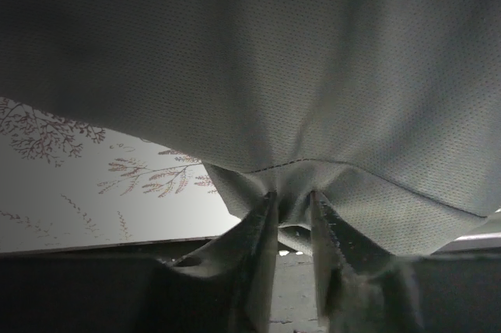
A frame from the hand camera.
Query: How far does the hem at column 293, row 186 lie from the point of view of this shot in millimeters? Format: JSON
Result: {"result_mm": 142}
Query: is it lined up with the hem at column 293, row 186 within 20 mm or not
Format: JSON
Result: {"result": true}
